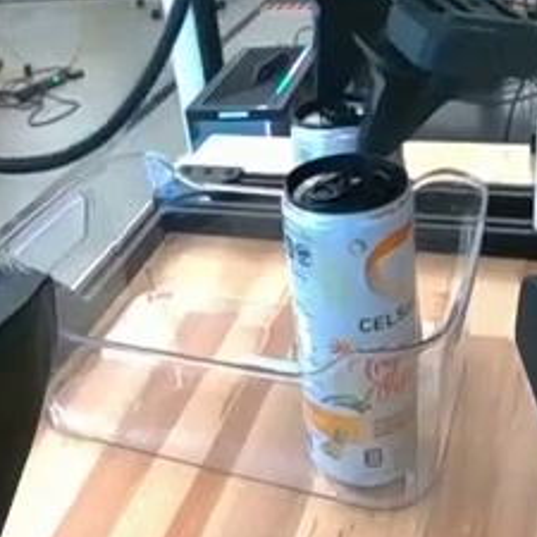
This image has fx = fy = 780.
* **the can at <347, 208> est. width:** 56 mm
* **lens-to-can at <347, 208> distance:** 324 mm
